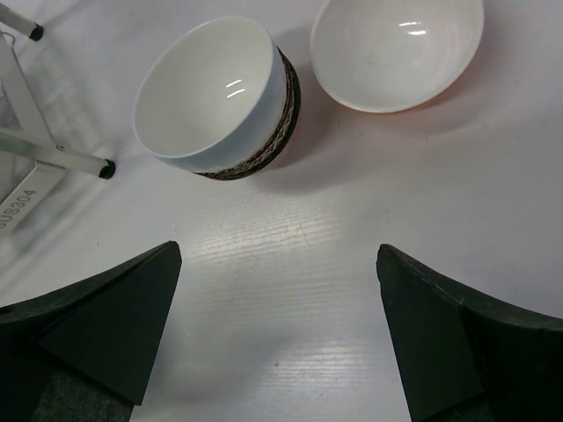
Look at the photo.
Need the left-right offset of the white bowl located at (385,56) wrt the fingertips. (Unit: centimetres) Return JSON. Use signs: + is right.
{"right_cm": 8.7}
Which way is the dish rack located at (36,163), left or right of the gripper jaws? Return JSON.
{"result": "left"}
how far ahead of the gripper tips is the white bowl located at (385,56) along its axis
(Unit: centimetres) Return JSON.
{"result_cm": 21.0}
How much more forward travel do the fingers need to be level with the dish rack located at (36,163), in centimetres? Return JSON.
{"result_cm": 16.6}
